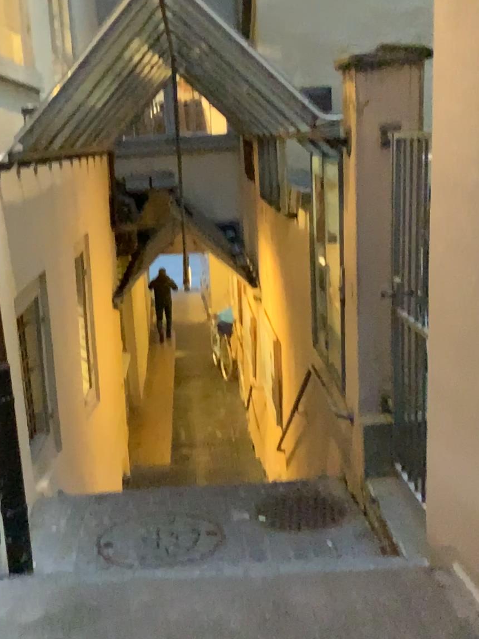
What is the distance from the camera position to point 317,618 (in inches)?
103

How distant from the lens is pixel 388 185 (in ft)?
14.2

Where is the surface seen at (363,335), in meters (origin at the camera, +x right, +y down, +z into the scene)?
(0.65, 0.09, 4.66)

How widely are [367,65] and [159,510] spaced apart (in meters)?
2.54

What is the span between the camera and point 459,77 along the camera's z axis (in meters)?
2.65

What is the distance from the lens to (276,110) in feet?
15.8

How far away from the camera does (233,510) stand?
474cm

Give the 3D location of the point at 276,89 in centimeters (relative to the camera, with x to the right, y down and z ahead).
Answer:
(19, -122, 479)

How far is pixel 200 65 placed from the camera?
467cm

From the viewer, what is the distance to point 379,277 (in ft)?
14.6

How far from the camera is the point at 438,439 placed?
3.04 m

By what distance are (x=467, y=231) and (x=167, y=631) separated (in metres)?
1.50

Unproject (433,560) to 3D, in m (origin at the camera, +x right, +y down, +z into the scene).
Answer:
(0.71, 0.88, 3.20)

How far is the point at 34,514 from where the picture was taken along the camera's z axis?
4630 mm
